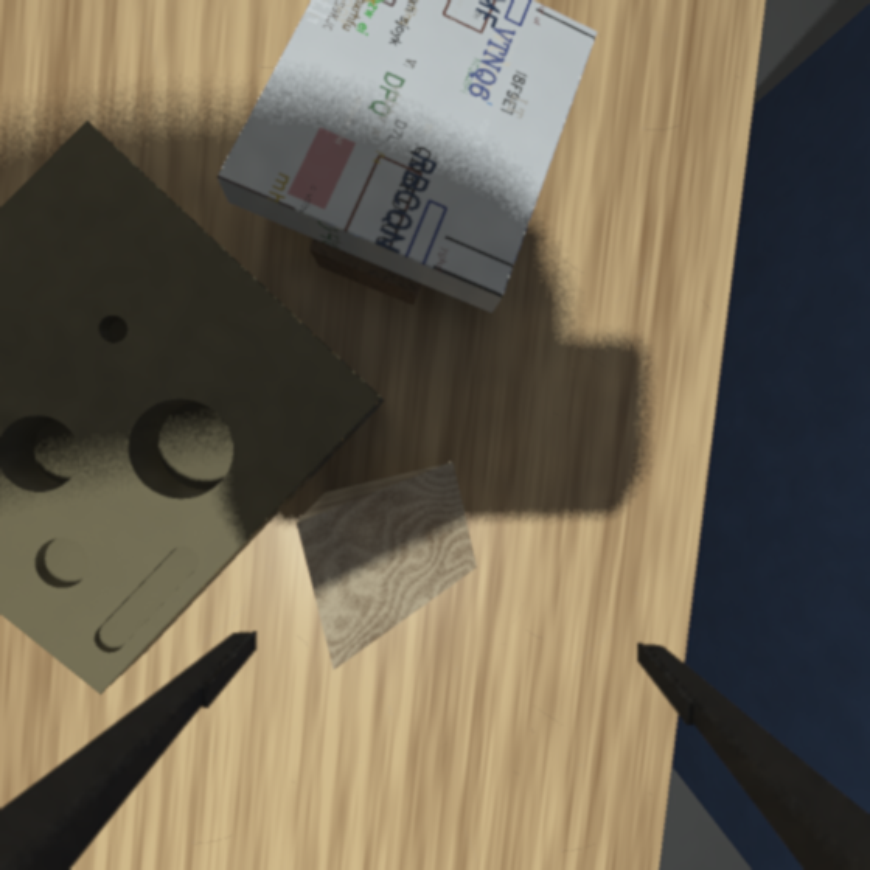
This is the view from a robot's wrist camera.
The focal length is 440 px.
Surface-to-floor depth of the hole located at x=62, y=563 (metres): 0.005
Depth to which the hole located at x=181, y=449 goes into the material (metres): 0.023
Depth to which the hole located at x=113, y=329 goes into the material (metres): 0.007
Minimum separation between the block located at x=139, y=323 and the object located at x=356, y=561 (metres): 0.010
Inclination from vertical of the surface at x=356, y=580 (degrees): 46
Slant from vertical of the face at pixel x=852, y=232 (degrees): 0
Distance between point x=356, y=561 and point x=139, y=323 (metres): 0.131
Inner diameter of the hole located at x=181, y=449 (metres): 0.042
